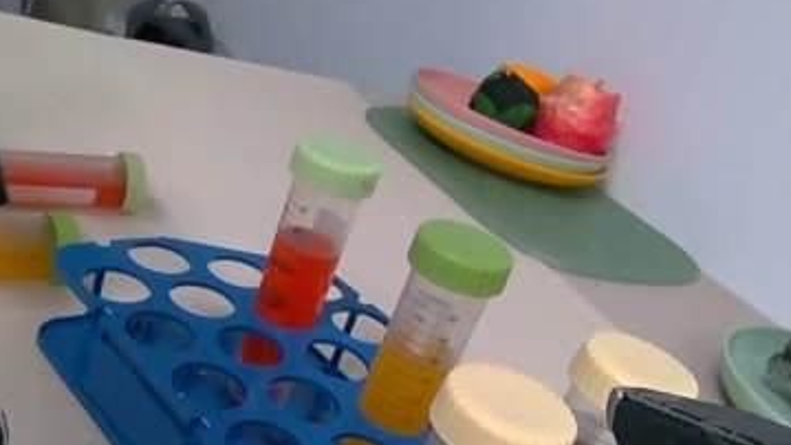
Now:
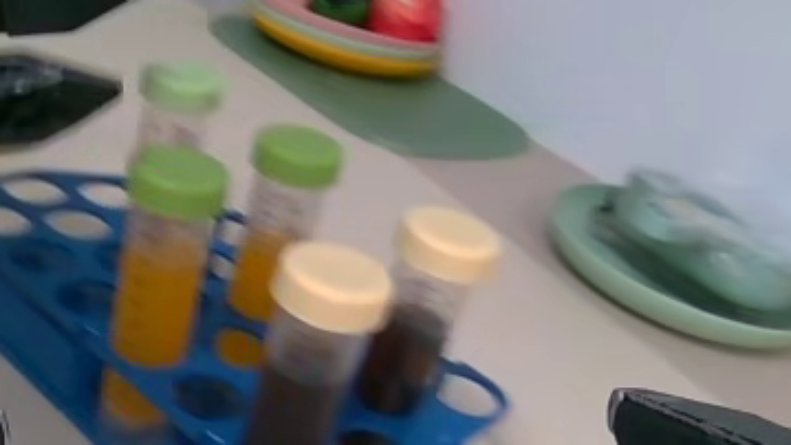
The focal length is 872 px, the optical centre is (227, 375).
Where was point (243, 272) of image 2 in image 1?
[379, 376]
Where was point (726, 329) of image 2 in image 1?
out of view
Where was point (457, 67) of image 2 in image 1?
[624, 184]
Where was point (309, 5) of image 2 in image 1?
[472, 104]
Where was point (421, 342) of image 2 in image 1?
out of view
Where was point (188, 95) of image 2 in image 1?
[342, 177]
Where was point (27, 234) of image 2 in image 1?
[146, 305]
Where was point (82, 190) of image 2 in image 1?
[212, 265]
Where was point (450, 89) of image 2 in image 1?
[615, 207]
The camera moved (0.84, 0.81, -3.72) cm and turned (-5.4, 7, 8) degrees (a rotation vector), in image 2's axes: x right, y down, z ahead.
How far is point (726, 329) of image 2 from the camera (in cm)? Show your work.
Same point in image 1: out of view, so can't triangulate
Estimated depth ≈ 51.4 cm
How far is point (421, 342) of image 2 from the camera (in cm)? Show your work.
Same point in image 1: out of view, so can't triangulate
Estimated depth ≈ 31.0 cm
